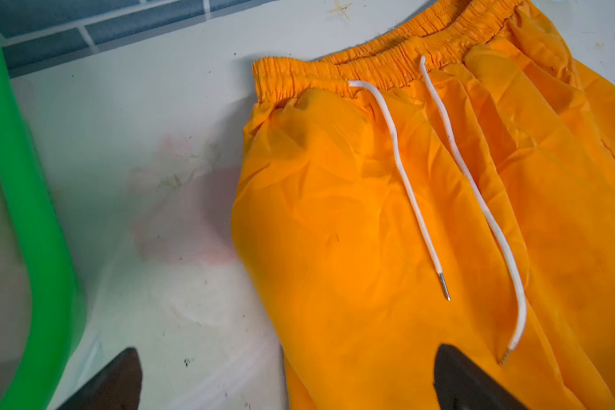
* **lateral correction for the drawstring at (413, 198):** 10.8 centimeters right
* **jaw tip to the waistband at (402, 53) distance:** 29.3 centimeters
* **forward reach from the gripper tips to the drawstring at (413, 198):** 15.5 centimeters
